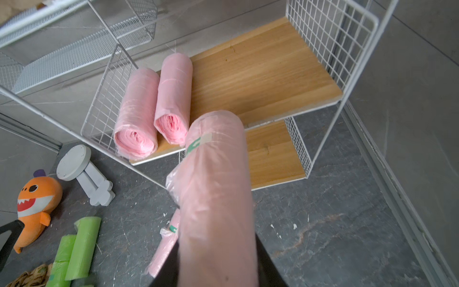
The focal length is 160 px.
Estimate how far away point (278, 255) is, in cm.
33.4
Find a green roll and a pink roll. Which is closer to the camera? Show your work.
Green roll: at (88, 224), depth ≈ 44.7 cm
Pink roll: at (174, 89), depth ≈ 20.0 cm
Comparison: 20.0 < 44.7
Closer: pink roll
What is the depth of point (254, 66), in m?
0.25
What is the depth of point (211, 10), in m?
0.38
